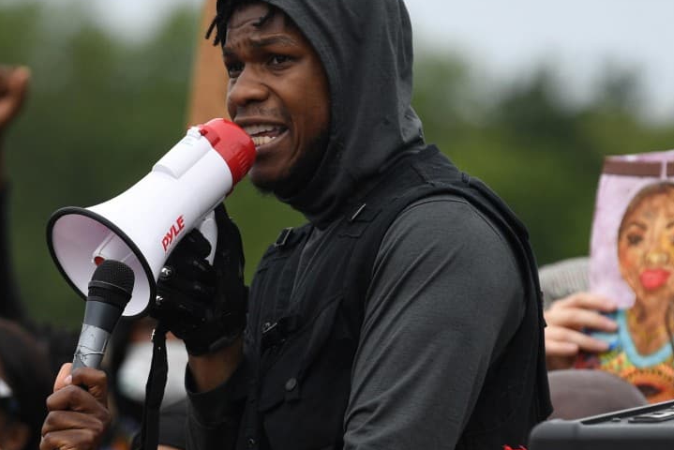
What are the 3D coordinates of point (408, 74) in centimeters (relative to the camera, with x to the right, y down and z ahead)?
(14, -29, 638)

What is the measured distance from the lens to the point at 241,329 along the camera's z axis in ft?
20.3

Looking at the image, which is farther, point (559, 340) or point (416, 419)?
point (559, 340)

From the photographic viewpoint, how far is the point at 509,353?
19.5 feet

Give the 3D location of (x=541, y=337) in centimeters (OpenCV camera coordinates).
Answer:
(37, 21, 608)

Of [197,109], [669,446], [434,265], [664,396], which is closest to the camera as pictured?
[669,446]

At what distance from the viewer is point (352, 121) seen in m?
6.12

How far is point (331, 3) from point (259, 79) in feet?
0.70

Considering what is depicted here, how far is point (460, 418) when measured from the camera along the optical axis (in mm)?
5512

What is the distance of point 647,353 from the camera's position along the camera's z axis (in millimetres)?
7811

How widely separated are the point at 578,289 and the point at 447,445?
3.53m

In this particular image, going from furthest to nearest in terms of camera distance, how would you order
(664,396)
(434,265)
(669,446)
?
(664,396), (434,265), (669,446)

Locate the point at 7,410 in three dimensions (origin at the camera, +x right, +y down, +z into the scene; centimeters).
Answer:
(-99, 55, 1002)

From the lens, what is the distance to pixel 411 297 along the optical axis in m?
5.58

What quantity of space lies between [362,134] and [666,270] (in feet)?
6.03

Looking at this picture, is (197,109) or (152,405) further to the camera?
(197,109)

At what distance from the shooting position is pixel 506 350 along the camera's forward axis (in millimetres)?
5949

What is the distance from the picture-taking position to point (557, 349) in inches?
316

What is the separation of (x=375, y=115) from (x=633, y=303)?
1919 mm

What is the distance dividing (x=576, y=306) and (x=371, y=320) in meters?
2.41

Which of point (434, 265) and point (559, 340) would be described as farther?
point (559, 340)

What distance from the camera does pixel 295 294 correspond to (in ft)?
20.3

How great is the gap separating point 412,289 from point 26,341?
493cm
